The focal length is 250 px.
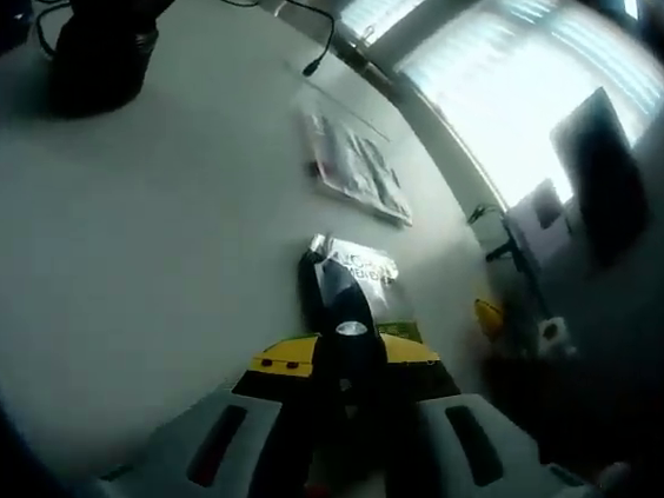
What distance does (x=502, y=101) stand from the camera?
1.092m

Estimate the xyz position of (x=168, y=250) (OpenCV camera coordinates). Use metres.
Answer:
(-0.086, 0.002, 0.111)

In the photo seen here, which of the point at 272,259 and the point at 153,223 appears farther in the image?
the point at 272,259

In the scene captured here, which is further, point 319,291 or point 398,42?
point 398,42

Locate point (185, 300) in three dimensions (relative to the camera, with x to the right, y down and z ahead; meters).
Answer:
(-0.071, 0.026, 0.105)

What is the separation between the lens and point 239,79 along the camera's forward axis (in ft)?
0.860

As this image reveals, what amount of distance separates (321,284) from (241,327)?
56 millimetres

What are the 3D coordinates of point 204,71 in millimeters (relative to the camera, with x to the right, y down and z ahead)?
(-163, -217, 221)

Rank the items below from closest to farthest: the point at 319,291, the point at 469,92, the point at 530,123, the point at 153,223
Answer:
the point at 153,223
the point at 319,291
the point at 530,123
the point at 469,92

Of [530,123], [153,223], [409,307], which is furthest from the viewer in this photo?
[530,123]

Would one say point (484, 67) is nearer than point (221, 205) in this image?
No

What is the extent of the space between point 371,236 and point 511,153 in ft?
4.498

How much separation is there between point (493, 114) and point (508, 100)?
154 mm

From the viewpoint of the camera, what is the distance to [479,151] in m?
1.226

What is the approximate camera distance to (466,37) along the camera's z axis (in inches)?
48.53

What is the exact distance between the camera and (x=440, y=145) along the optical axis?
1.418 metres

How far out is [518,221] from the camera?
0.757 meters

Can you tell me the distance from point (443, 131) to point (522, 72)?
2.536 ft

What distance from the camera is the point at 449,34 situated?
4.429ft

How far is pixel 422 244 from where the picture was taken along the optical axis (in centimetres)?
34.2

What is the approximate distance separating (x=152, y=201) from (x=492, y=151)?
157.8cm

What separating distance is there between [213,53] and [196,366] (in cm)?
40.4

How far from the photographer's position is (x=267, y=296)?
14.1cm
